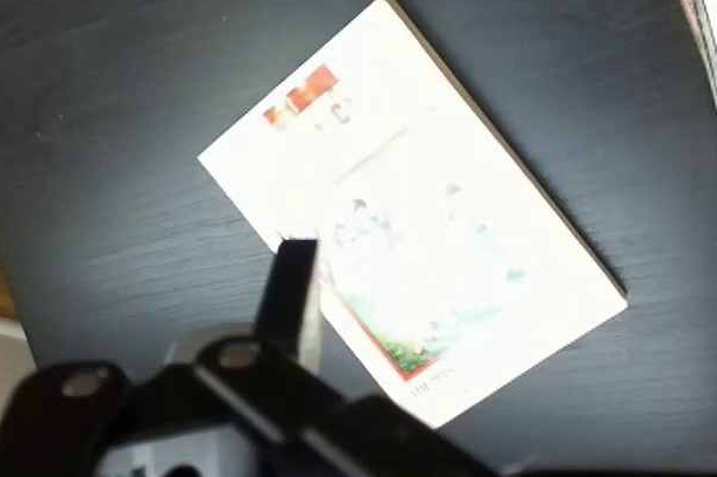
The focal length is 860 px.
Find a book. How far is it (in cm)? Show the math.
Location: (366, 164)
Edge pixels: (292, 75), (526, 371)
Size in the image = √((526 − 292)² + (371 − 75)²) = 377 px
Real size ≈ 19.5 cm
Distance = focal length × real size ÷ size in the image = 860 × 19.5 ÷ 377 = 44.5 cm
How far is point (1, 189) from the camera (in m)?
0.499
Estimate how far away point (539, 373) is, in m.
0.456
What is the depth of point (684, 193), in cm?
41.9
